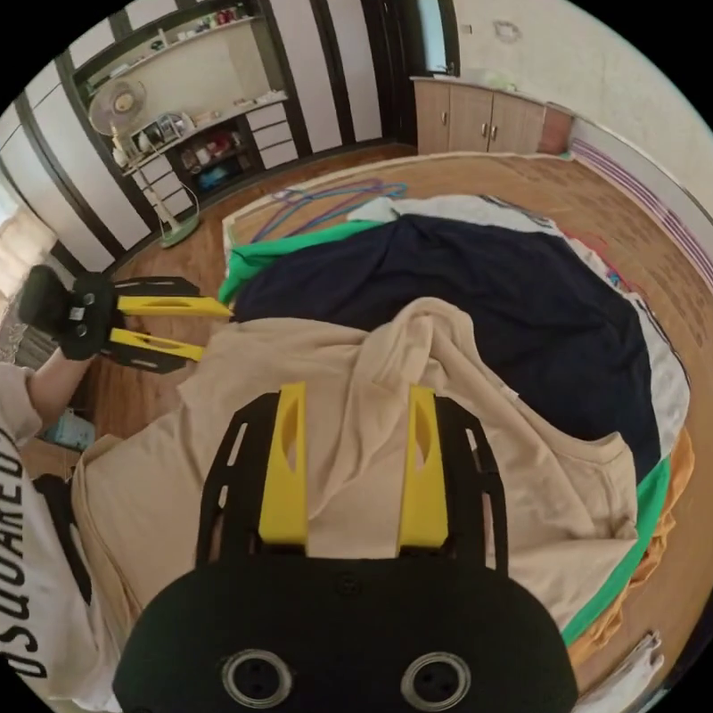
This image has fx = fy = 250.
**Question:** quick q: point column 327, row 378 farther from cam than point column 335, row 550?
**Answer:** Yep

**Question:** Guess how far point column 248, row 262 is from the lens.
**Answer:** Point column 248, row 262 appears at a camera distance of 13.4 inches.

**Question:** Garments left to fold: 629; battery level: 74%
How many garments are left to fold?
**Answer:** There are 629 garments left to fold.

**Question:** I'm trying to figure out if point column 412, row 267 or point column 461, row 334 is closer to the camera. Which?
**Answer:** Out of point column 412, row 267 and point column 461, row 334, closest to the camera is point column 461, row 334.

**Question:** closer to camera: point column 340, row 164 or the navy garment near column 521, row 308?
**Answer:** Comparing how far point column 340, row 164 and the navy garment near column 521, row 308 are from the camera, the nearer is the navy garment near column 521, row 308.

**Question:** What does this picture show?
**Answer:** A fisheye view of a room where black and yellow grippers are held over a pile of clothes on a table, with cabinets and a standing fan in the background.

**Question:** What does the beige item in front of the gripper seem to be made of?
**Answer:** Soft fabric

